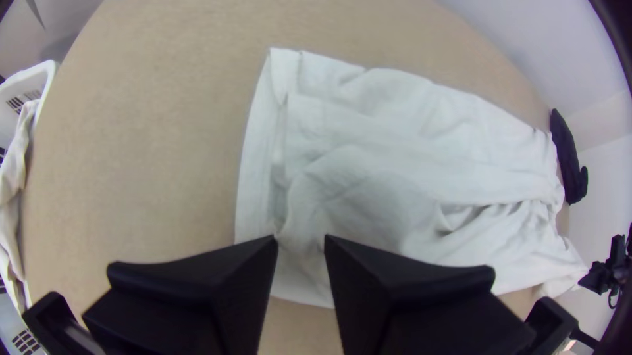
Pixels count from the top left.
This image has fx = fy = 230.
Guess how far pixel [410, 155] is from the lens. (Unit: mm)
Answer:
154 mm
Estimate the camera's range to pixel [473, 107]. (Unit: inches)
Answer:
7.8 in
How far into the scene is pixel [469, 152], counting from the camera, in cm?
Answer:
17.6 cm
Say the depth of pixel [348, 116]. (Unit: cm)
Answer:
14.5 cm
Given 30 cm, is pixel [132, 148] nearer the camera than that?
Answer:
yes
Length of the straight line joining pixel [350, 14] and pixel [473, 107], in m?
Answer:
0.175 m
